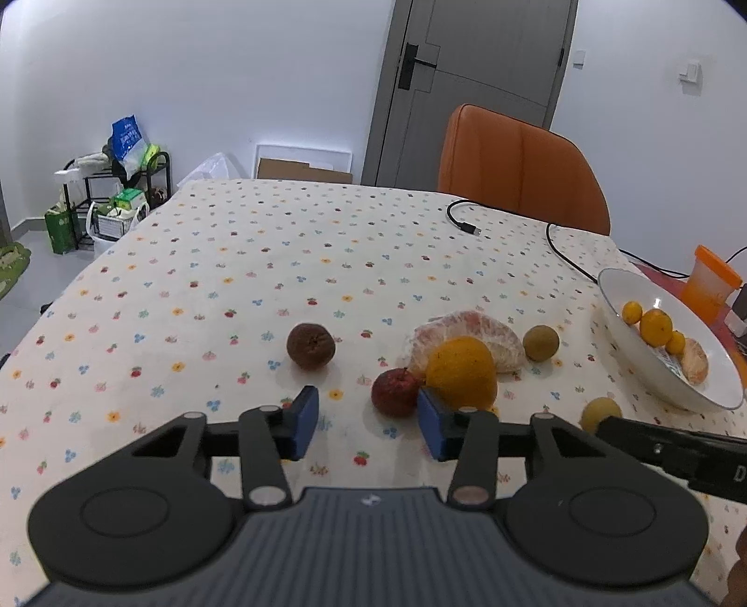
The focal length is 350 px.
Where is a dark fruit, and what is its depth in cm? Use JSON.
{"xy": [309, 344], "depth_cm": 17.6}
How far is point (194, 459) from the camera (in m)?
0.070
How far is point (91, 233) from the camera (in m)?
1.156
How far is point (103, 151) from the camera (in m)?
1.192
